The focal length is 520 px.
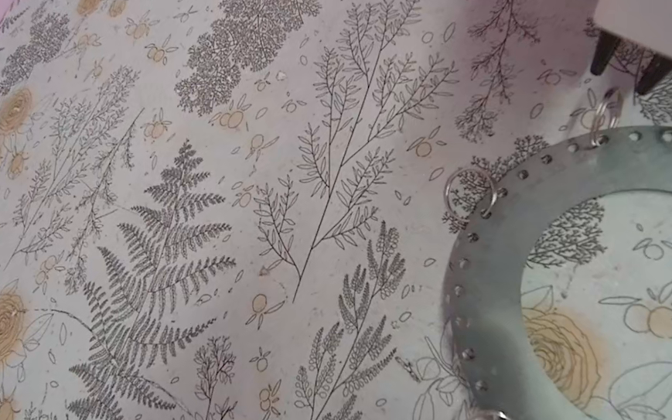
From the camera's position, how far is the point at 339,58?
293 millimetres

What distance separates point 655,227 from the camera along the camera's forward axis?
8.22 inches

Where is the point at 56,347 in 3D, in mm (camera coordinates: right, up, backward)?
(-164, -75, -296)

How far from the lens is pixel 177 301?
27.7 centimetres

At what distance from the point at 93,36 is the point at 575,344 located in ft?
1.258

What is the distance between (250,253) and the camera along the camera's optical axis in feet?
0.886

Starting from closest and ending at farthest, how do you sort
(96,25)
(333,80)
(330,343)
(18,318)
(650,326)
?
1. (650,326)
2. (330,343)
3. (333,80)
4. (18,318)
5. (96,25)

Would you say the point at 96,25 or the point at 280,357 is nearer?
the point at 280,357

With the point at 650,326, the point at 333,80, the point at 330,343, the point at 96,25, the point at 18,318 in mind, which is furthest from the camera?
the point at 96,25

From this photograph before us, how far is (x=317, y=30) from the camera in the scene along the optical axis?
30.7 cm

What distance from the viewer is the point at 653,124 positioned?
221 millimetres

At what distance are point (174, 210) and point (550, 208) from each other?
0.655 ft

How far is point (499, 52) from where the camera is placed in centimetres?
25.7

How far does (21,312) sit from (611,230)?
328 millimetres

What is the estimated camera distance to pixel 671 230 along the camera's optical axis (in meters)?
0.207

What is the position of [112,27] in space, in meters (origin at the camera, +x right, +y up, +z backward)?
(-0.177, 0.134, -0.388)

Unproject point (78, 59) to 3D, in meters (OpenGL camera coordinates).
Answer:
(-0.206, 0.111, -0.390)

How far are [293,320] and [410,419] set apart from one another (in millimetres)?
66

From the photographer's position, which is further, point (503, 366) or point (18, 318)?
point (18, 318)

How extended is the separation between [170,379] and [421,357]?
127mm

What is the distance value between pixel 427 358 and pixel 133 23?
0.313 metres

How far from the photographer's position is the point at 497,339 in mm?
215

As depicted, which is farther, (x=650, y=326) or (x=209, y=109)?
(x=209, y=109)
